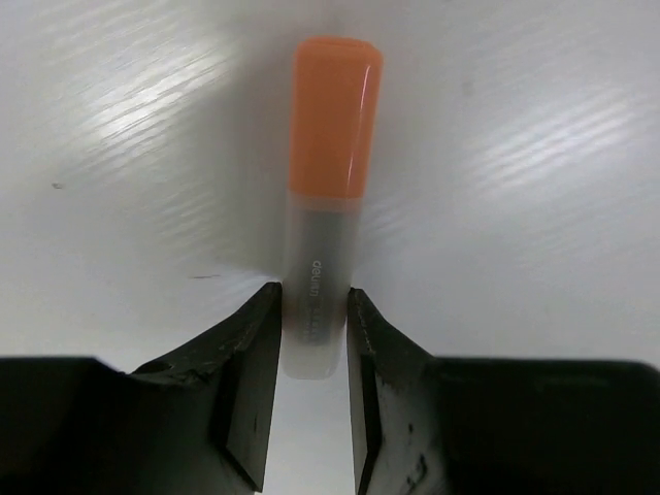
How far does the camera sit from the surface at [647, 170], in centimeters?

The camera is 16.2 centimeters from the surface at [647, 170].

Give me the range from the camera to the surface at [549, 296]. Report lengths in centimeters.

It's 18.5 centimeters away.

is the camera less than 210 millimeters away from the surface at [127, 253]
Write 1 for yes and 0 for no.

1

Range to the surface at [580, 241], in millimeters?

Somewhere near 174 millimeters.

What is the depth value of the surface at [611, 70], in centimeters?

Close to 14.2 centimeters.

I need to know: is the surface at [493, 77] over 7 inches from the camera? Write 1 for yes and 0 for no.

0

